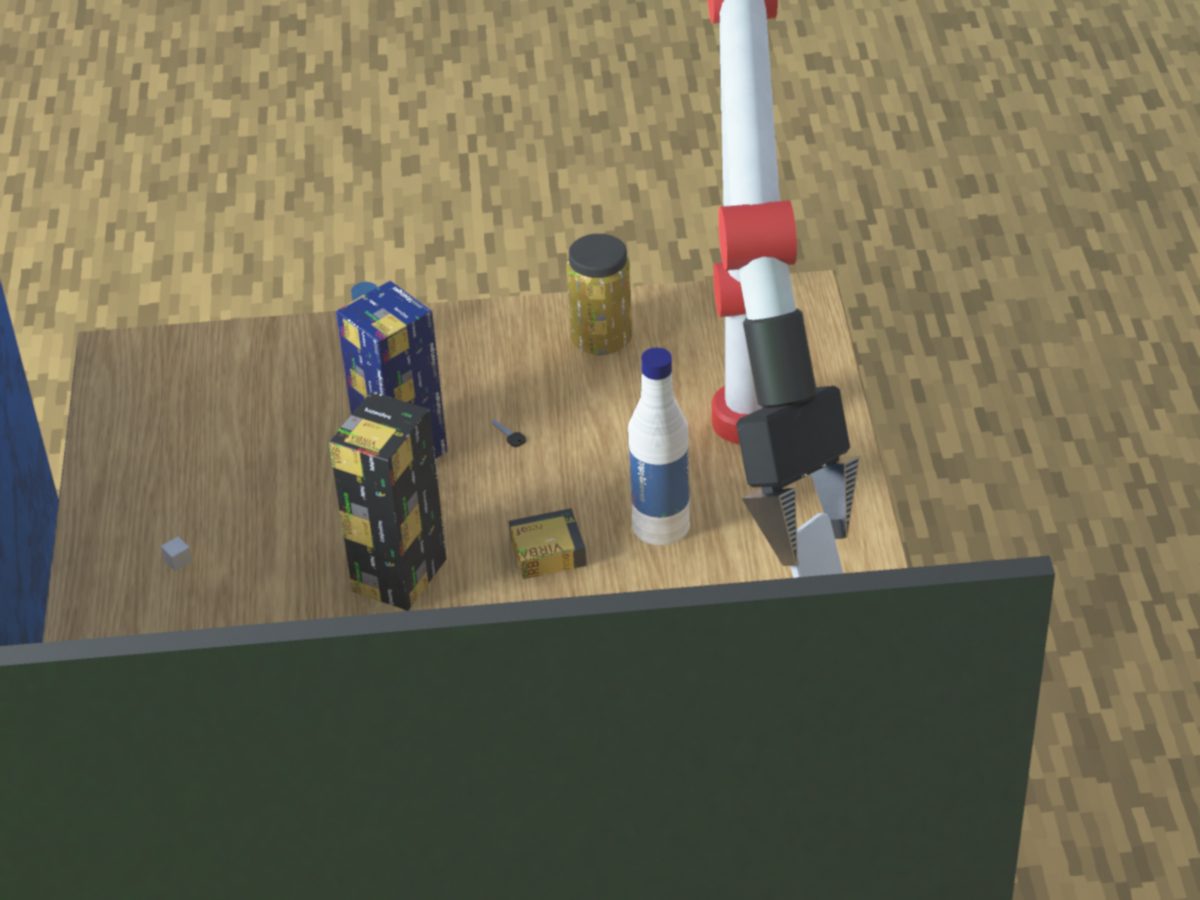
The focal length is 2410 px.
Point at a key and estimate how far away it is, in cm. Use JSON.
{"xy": [511, 436], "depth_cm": 261.7}
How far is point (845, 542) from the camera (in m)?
2.485
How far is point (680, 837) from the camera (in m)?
2.010
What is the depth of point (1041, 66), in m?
4.509
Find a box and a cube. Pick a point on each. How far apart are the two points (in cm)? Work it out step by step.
Box: pixel (389, 499), depth ≈ 233.1 cm
Cube: pixel (176, 554), depth ≈ 247.8 cm
Offset in the image plane ≈ 23.9 cm
Depth offset = 247.8 − 233.1 = 14.7 cm
Total distance = √(offset in the image plane² + depth offset²) = √(23.9² + 14.7²) = 28.1 cm
